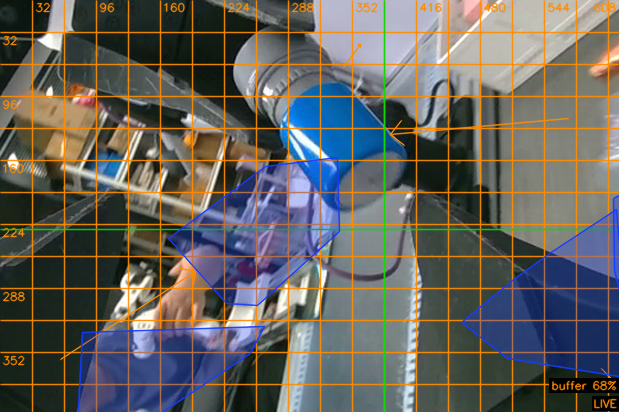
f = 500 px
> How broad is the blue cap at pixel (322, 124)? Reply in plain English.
The blue cap at pixel (322, 124) is approximately 2.6cm in width.
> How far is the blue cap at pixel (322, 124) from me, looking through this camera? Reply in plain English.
By my estimate, the blue cap at pixel (322, 124) is 14.0cm from the camera.
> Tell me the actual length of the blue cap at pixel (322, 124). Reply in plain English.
The real-world length of the blue cap at pixel (322, 124) comes to approximately 3.7cm.
